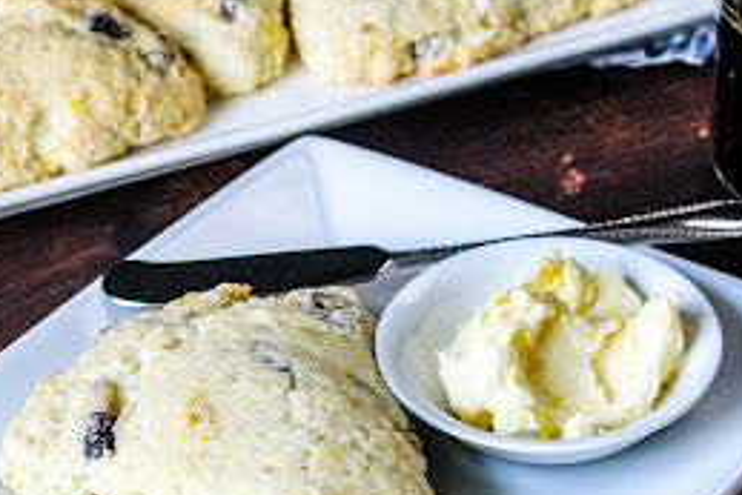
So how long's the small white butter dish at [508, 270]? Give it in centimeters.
about 7.7 cm
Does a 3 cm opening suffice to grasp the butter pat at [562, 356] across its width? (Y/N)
N
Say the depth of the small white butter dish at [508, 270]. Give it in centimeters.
about 54.7 cm
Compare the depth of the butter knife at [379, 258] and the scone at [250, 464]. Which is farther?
the butter knife
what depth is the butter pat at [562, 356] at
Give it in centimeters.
about 51.0 cm
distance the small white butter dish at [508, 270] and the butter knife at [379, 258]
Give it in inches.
about 1.3 in
